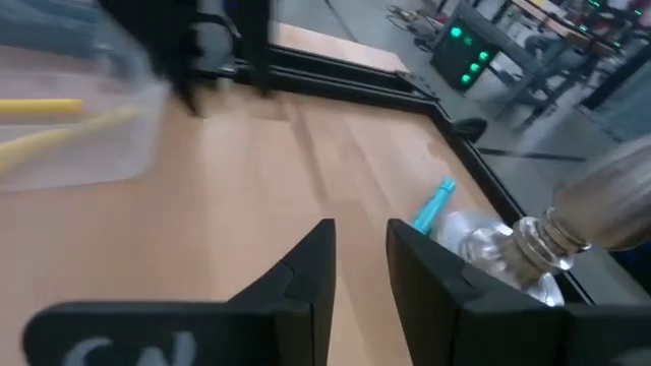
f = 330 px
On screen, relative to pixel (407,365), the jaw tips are higher.
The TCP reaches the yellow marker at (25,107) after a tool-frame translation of 22.0 centimeters to the left, 2.5 centimeters up and 13.8 centimeters forward.
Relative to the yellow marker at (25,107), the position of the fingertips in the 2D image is lower.
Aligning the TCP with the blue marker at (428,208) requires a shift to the right.
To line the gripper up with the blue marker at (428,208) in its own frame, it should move 9.4 centimeters to the right and 8.5 centimeters down.
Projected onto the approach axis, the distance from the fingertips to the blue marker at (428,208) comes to 20.7 centimeters.
